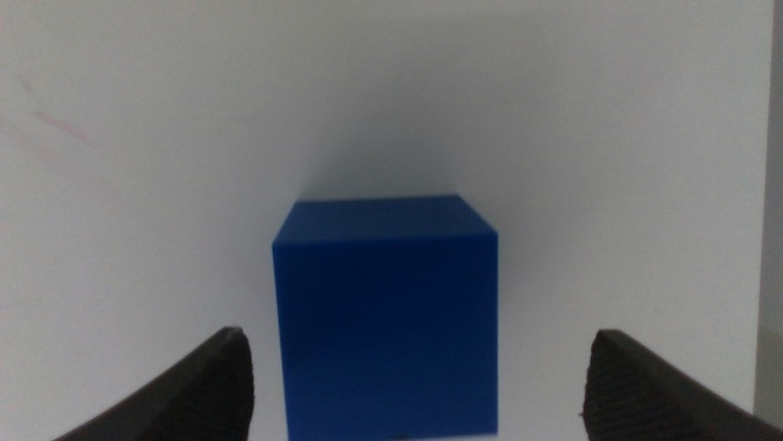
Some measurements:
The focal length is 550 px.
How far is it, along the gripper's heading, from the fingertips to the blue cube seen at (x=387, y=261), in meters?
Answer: 0.017
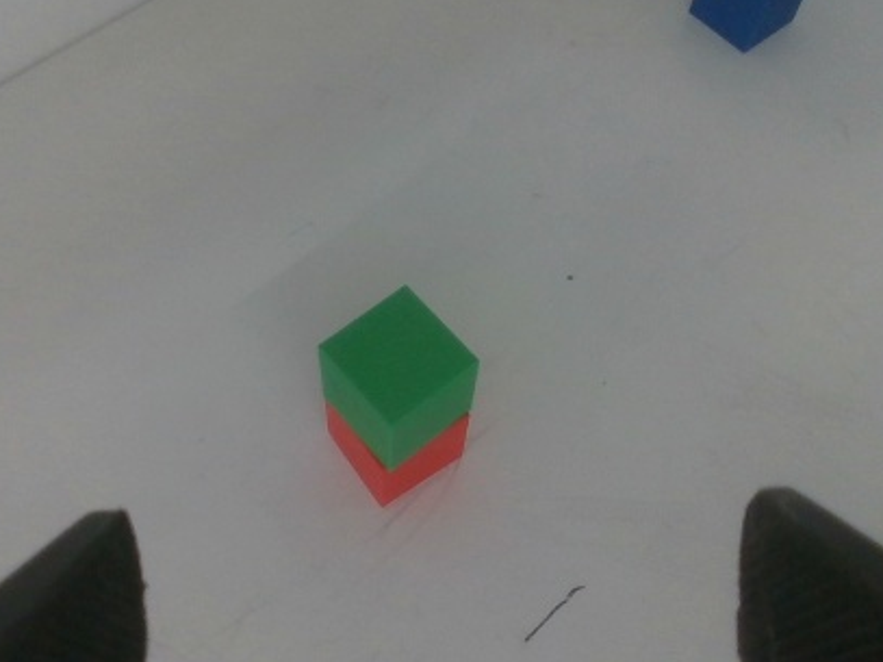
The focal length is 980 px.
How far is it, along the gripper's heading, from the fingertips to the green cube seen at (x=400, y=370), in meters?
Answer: 0.280
